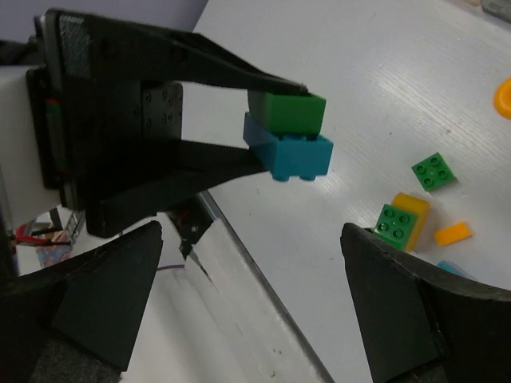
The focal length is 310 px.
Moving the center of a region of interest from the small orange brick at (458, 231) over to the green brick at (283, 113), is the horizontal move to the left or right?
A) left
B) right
A

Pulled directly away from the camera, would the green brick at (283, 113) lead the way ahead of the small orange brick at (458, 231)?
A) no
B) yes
A

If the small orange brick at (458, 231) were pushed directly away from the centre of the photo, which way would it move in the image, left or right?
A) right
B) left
A

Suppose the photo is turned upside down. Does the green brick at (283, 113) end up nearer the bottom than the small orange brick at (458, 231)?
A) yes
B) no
A

